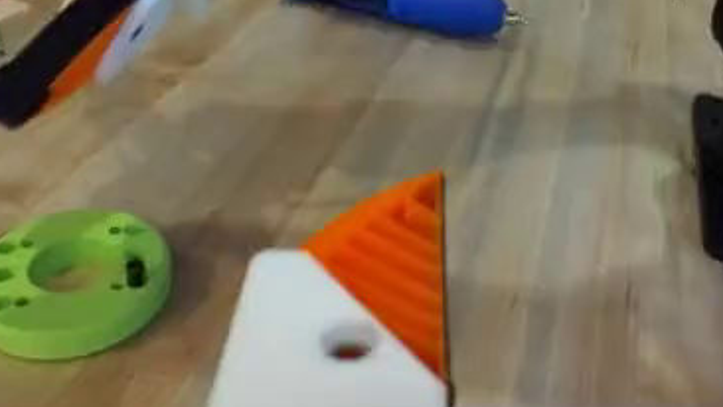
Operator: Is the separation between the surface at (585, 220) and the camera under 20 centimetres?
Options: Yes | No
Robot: No
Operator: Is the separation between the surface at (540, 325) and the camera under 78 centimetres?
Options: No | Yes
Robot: Yes
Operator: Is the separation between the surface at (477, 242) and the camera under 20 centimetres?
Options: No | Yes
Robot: No
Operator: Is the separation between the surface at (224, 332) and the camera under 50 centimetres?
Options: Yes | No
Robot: Yes
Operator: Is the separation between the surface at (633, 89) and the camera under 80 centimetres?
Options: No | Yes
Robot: Yes
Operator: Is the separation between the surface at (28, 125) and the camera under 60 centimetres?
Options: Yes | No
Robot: Yes
